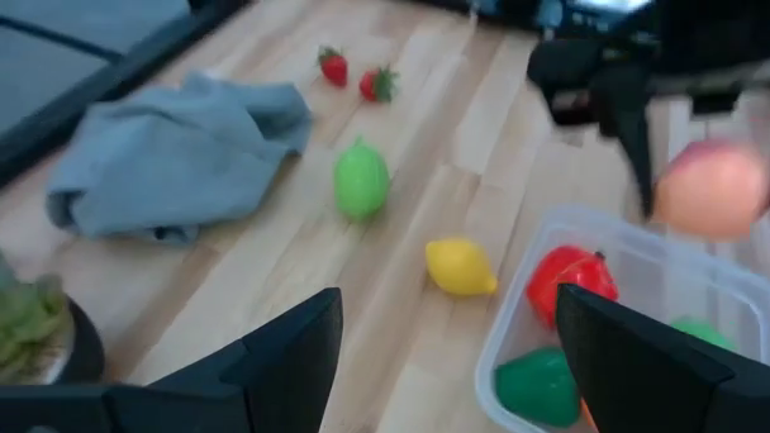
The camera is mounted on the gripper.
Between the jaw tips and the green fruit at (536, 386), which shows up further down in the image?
The green fruit at (536, 386)
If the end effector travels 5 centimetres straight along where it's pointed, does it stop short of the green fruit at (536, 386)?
Yep
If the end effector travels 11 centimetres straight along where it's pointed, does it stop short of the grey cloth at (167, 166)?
Yep
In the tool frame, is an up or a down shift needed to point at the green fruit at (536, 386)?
Down
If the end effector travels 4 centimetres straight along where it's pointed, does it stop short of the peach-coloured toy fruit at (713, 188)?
Yep
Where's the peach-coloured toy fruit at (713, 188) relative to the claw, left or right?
Right
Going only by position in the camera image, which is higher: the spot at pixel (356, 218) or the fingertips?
The spot at pixel (356, 218)
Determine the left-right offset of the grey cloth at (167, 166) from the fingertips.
20.8 centimetres left
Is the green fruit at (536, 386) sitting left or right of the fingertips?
Right
